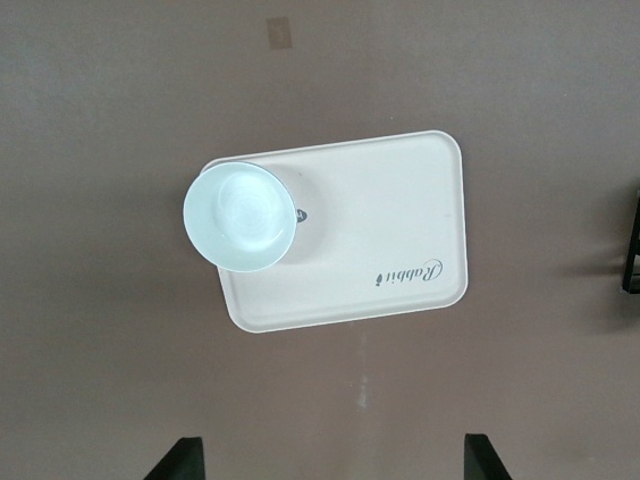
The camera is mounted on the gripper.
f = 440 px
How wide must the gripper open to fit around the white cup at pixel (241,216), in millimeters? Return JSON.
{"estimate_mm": 120}
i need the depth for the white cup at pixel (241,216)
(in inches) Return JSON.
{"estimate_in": 20.0}
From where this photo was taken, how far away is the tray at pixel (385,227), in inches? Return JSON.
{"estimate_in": 21.2}
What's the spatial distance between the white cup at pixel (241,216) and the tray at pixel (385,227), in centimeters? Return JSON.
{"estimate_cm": 17.1}
